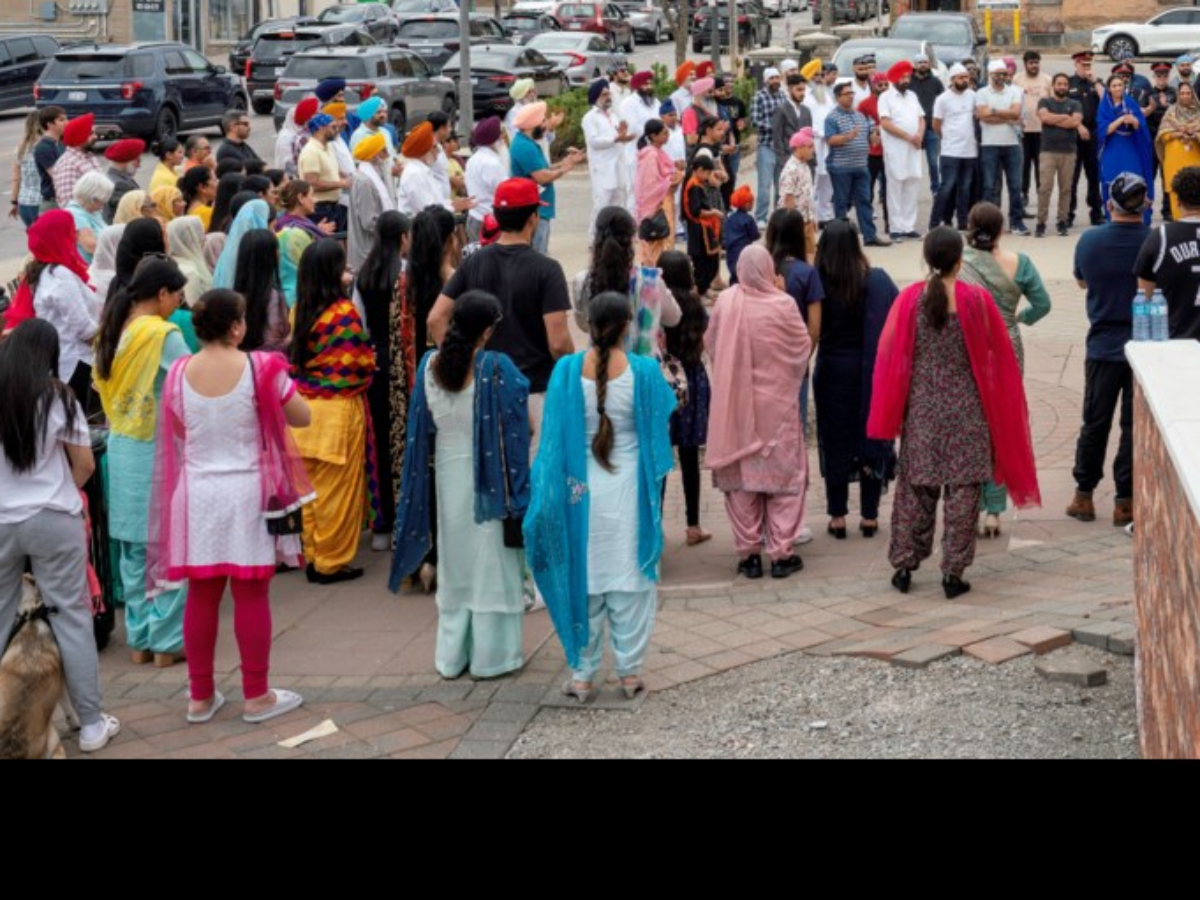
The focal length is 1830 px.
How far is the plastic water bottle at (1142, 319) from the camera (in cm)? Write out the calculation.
Edges: (1141, 290), (1136, 341)
Real size ≈ 24.4 cm
Size in pixels = √((1141 - 1136)² + (341 - 290)²) = 51 px
Depth = focal length · real size / size in pixels = 1830 · 24.4 / 51 = 875.5 cm
